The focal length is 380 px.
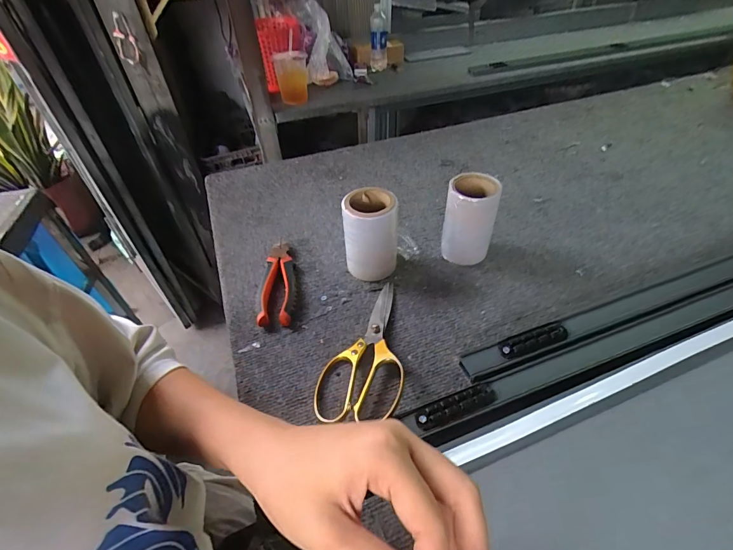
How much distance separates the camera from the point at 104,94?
119.8 cm

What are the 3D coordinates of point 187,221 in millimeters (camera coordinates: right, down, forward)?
(-703, -209, 1487)

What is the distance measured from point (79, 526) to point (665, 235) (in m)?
0.68

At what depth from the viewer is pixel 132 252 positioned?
6.390 feet

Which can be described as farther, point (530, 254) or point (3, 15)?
point (3, 15)

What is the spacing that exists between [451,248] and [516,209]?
159 millimetres

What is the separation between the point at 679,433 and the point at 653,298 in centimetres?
17.7

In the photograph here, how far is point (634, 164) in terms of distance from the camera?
2.178 feet

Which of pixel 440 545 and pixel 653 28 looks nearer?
pixel 440 545

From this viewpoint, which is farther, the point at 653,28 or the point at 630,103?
the point at 653,28

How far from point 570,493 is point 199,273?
1748 mm

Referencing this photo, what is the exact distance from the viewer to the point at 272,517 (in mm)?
197

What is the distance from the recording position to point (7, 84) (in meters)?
1.77

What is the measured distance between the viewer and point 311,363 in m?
0.41

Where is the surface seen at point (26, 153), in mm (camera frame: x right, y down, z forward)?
(-1614, -578, 1796)

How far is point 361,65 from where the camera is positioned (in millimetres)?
1404

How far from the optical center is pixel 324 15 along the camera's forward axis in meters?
1.21

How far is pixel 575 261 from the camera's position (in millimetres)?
503

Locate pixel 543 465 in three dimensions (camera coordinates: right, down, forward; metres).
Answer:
(0.143, 0.154, 0.306)

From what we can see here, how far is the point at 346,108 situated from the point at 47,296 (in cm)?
120.1

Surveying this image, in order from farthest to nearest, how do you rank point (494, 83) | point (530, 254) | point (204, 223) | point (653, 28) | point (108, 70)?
point (653, 28) → point (204, 223) → point (494, 83) → point (108, 70) → point (530, 254)

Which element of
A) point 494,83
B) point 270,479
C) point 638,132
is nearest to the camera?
point 270,479

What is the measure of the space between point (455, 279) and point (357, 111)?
3.313 feet
